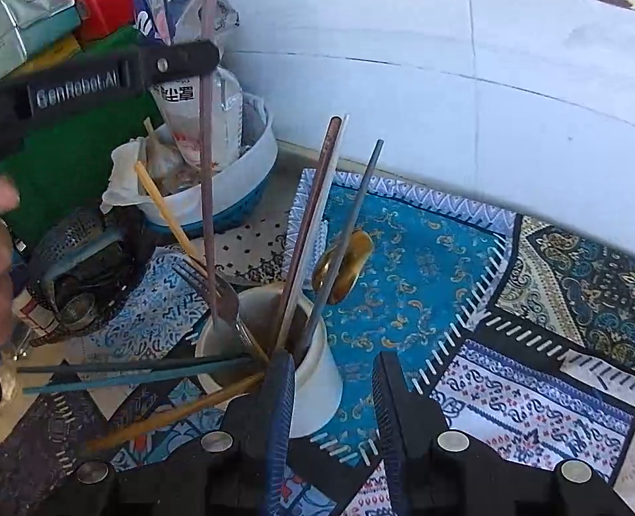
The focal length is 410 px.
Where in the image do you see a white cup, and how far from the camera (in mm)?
(320, 376), 257 mm

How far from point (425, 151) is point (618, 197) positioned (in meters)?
0.180

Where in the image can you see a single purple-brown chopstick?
(209, 92)

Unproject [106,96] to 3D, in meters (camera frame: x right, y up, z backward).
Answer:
(-0.068, 0.052, -0.111)

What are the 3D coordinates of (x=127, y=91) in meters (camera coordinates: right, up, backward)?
(-0.064, 0.056, -0.119)

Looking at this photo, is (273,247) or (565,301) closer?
(565,301)

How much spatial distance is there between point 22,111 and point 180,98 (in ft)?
0.960

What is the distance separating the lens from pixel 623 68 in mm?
180

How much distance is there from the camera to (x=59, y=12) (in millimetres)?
369

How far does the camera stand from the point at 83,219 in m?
0.454

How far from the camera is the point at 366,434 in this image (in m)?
0.293

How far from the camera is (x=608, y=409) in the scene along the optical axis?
0.803 feet

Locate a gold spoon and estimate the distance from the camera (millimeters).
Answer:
(353, 266), 225 millimeters

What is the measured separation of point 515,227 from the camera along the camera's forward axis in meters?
0.319

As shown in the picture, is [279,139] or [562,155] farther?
[279,139]

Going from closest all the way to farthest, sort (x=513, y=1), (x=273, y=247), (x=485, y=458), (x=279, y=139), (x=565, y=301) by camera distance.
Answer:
1. (x=485, y=458)
2. (x=513, y=1)
3. (x=565, y=301)
4. (x=273, y=247)
5. (x=279, y=139)

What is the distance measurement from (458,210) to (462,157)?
0.048m

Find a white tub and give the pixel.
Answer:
[234, 184]

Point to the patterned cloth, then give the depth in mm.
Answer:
(472,290), 350 mm

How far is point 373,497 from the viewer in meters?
0.260

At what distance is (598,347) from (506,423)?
0.351 feet

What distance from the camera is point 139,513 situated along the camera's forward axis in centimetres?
6.4

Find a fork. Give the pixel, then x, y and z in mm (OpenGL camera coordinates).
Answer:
(215, 297), at (-71, -27, -277)
